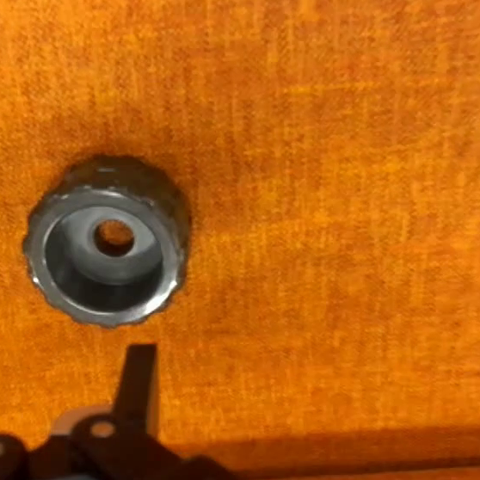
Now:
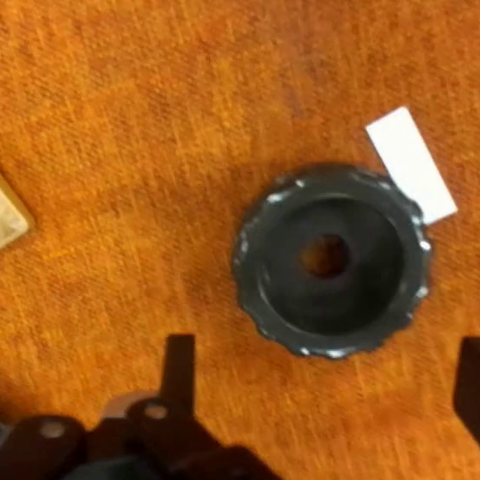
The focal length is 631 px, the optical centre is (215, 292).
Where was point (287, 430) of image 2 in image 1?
[134, 82]
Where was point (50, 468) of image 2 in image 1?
on the gripper
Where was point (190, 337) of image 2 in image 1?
on the gripper
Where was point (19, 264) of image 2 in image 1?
out of view
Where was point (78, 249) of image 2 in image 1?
out of view
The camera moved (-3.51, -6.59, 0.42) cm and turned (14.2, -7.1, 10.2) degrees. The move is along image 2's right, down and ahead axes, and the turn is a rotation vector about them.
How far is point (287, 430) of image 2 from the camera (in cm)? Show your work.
Same point in image 1: (134, 82)
Lens distortion: small
Without the rotation = (134, 82) rotated by (-14.2, 7.1, -10.2) degrees = (194, 256)
Shift in y = 256 − 430 = -174 px
Pixels from centre = 256 − 292 = -36 px
Depth = (focal length × move down − pixels from centre × move ahead) ÷ shift = (631 × (-6.59) − (-36) × 0.42) ÷ (-174) = (-4158.29 − (-15.12)) ÷ (-174) = -4143.17 ÷ (-174) = 23.8 cm
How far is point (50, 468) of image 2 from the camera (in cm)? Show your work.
Same point in image 1: it moves with the camera, so can't triangulate
Estimated depth ≈ 10.2 cm
